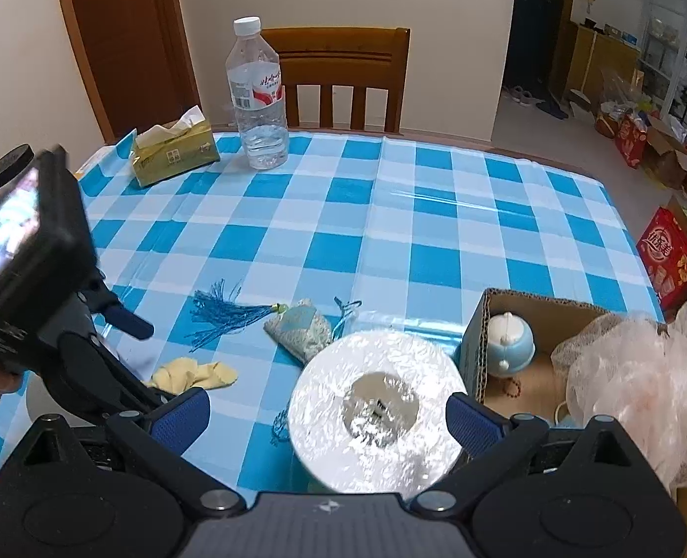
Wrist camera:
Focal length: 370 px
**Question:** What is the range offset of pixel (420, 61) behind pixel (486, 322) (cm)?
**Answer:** approximately 145.6 centimetres

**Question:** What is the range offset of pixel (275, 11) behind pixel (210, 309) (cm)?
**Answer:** approximately 121.5 centimetres

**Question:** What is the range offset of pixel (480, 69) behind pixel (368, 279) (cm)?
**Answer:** approximately 129.0 centimetres

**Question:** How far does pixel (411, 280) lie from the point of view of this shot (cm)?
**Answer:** approximately 37.4 centimetres

